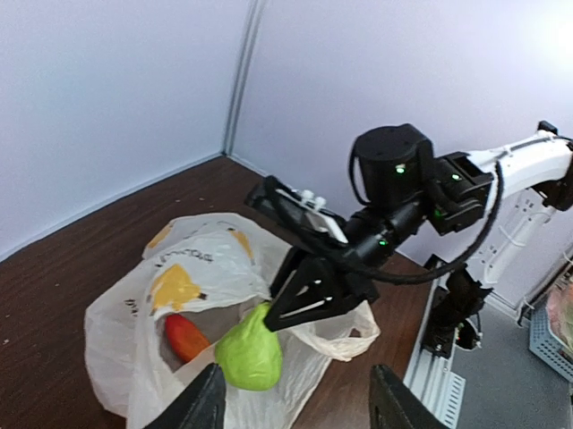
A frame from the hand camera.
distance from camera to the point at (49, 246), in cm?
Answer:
46 centimeters
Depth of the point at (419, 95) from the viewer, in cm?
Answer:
60 centimeters
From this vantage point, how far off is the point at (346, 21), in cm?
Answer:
60 centimeters
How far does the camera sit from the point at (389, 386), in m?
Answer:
0.07 meters
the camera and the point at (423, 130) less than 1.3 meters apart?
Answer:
yes
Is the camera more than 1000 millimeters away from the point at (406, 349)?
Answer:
no
